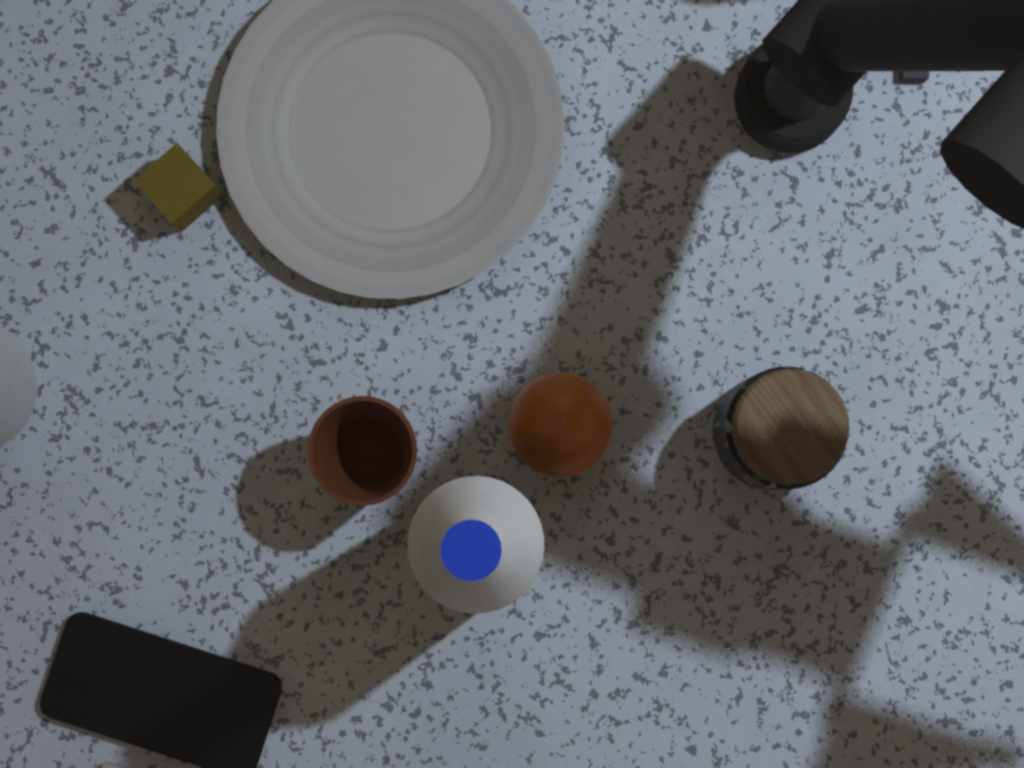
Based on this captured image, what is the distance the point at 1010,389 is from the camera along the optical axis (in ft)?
3.867

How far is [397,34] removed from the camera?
1.190m

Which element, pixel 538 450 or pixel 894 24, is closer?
pixel 894 24

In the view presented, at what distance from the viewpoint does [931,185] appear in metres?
1.187

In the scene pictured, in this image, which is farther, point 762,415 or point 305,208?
point 305,208

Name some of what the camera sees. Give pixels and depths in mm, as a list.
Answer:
- jar [781, 429]: 1080 mm
- plate [390, 139]: 1185 mm

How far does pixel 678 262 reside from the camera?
1184 millimetres

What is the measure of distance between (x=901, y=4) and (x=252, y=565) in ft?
1.811

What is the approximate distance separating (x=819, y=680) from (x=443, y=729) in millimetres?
248

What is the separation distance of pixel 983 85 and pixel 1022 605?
34.7cm

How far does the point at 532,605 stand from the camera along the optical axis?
3.836ft

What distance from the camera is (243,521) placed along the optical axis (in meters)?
1.173

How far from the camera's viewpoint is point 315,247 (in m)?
1.171

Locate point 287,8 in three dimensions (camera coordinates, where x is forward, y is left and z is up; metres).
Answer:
(1.177, 0.148, 0.248)

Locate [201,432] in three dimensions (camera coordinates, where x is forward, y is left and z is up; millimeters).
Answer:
(1177, 205, -32)

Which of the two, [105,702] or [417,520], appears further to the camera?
[105,702]

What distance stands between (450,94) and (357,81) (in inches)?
2.47

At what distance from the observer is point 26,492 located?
117.4cm
